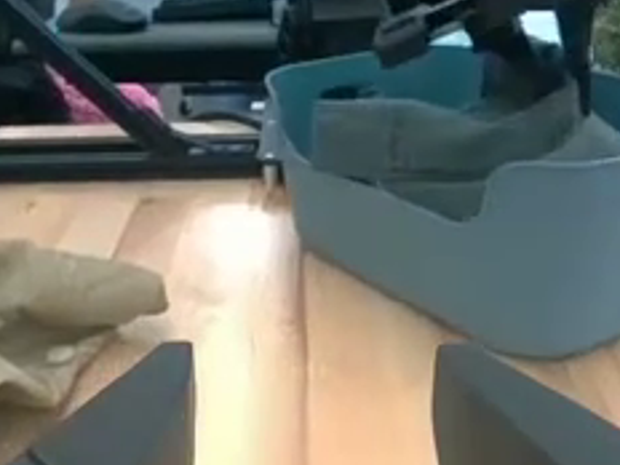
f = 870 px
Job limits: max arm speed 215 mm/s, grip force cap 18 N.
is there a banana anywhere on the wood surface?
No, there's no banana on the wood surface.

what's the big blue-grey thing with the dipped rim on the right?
It's a plastic laundry basket or bin with grey fabric in it.

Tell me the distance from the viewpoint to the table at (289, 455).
about 412 mm

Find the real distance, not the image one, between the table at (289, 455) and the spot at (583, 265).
about 177 mm

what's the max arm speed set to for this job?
Max arm speed is 215 mm/s.

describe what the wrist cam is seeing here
A gripper's two grey fingers point over a light wood surface with a crumpled tan cloth on the left and a blue-grey bin holding grey fabric on the right, with another dark robot arm or gripper above the bin.

